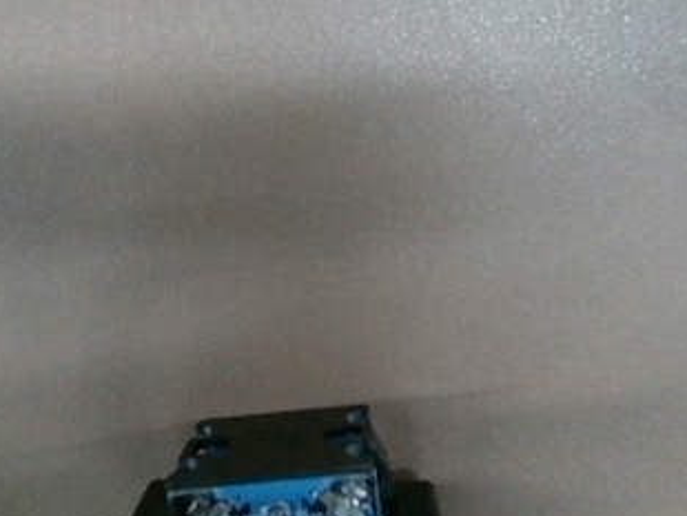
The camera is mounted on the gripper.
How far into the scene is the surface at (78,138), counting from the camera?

156 millimetres

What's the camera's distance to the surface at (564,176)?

156 millimetres

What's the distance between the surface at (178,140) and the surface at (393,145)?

39 millimetres

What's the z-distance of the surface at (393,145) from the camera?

155 millimetres

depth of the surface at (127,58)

153 millimetres

